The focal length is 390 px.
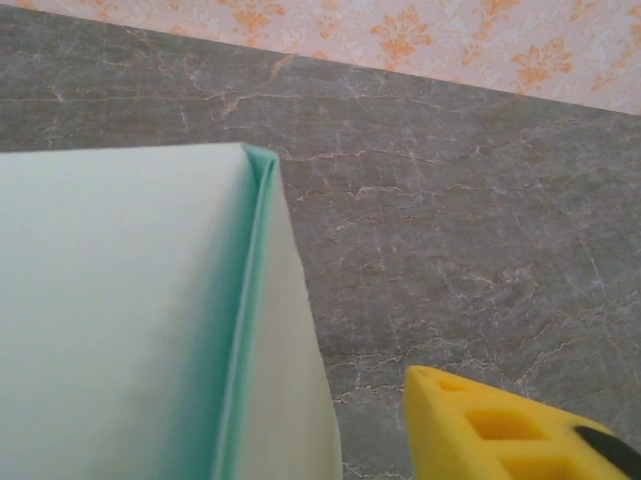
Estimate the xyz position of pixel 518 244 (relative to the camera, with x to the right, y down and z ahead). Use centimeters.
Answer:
(16.1, 0.6, 32.3)

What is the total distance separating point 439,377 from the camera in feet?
0.27

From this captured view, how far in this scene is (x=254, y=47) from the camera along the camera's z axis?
39.3 centimetres

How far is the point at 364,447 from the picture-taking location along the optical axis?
0.24m

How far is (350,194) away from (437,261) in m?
0.09

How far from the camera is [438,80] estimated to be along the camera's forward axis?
1.326ft

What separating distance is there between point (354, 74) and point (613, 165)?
273 mm

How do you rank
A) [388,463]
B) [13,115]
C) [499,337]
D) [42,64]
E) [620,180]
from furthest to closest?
[620,180]
[42,64]
[13,115]
[499,337]
[388,463]

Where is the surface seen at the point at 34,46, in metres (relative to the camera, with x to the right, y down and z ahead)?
(-0.257, -0.169, 0.344)

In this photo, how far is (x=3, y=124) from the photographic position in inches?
11.90

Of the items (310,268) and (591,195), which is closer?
(310,268)

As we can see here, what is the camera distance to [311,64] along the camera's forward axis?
38.7 centimetres

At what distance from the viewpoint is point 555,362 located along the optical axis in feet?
0.92

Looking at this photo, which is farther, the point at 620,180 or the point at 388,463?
the point at 620,180

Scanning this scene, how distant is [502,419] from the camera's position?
0.07 metres

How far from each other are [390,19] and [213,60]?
169mm

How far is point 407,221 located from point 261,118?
0.15 meters
